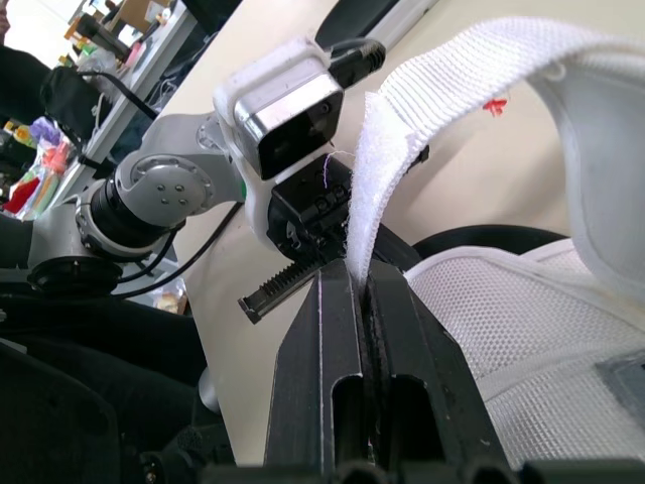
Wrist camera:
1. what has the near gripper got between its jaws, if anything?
it's pinching the end of a white fabric strap.
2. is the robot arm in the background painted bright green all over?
no, it's mostly grey and white
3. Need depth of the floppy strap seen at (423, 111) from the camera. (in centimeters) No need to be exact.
8 centimeters
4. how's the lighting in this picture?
the table is evenly lit, while the lower left is quite dark and the top left corner is very bright.
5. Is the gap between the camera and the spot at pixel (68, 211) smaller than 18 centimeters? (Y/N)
N
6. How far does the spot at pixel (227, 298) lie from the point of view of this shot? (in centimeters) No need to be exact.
32 centimeters
